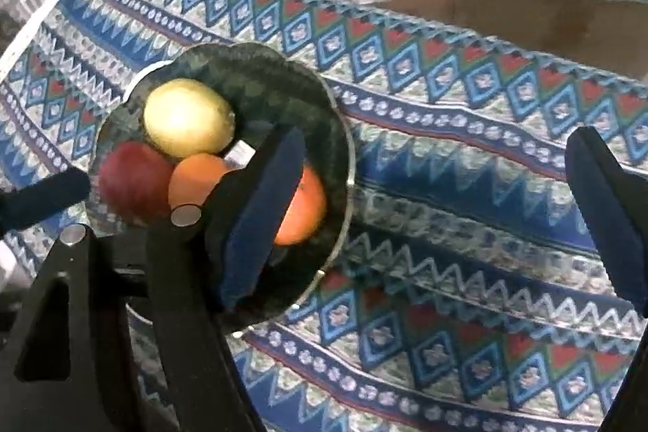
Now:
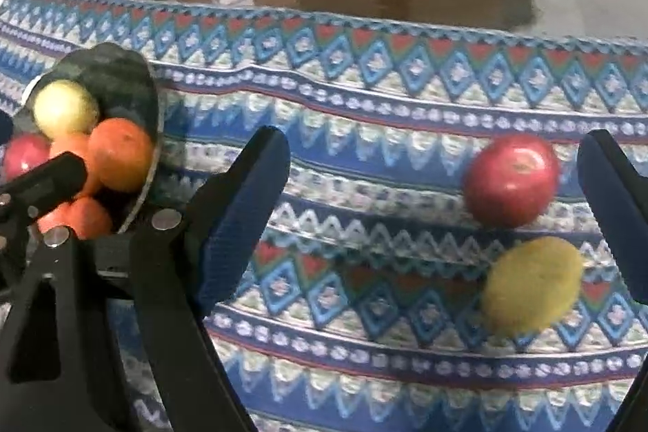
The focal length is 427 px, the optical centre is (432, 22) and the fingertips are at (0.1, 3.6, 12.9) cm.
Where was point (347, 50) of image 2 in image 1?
[574, 104]
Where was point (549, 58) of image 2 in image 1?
out of view
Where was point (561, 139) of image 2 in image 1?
out of view
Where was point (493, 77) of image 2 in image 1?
out of view
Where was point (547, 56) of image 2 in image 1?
out of view
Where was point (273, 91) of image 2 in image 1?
[494, 146]
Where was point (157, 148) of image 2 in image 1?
[334, 193]
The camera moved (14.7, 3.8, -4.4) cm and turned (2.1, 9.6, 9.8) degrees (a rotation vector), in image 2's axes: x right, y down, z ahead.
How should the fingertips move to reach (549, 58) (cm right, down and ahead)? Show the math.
Match in image 1: out of view, so can't triangulate
Estimated depth: about 37.6 cm
Right of the camera: about 10.6 cm
Down from the camera: about 3.2 cm
Offset = (right, down, depth) - fingertips = (10.6, 3.2, 37.6) - (0.1, 3.6, 12.9) = (10.5, -0.4, 24.7) cm
If I closed now, would that point be between the fingertips? no
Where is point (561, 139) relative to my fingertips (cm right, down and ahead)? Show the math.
Match in image 1: out of view, so can't triangulate
Estimated depth: about 34.6 cm
Right of the camera: about 11.1 cm
Down from the camera: about 10.1 cm
Offset = (right, down, depth) - fingertips = (11.1, 10.1, 34.6) - (0.1, 3.6, 12.9) = (11.0, 6.5, 21.7) cm
If I closed now, would that point be between the fingertips? no
